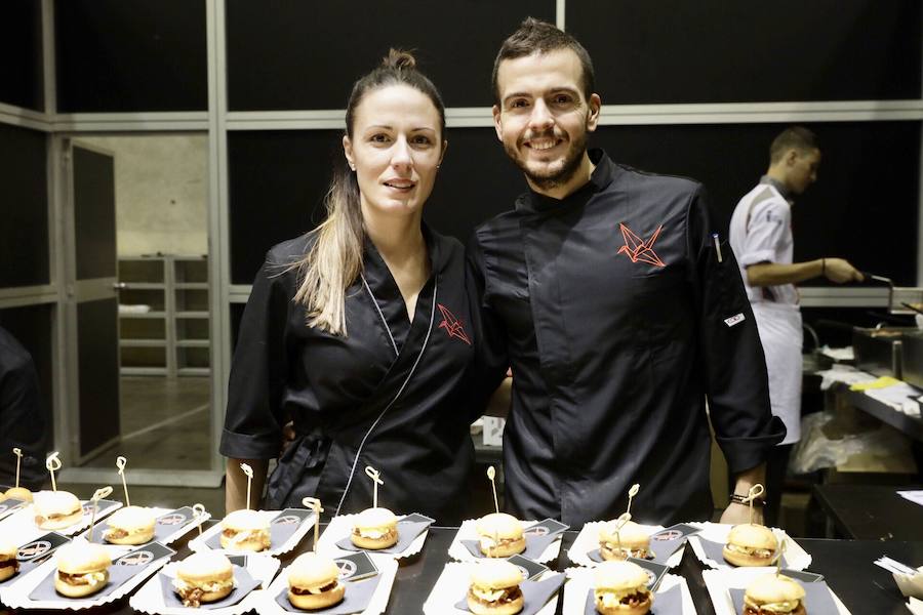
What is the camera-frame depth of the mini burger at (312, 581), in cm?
126.2
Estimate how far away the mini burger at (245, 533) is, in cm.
147.4
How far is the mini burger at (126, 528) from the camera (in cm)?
151.0
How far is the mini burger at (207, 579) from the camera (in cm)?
127.7
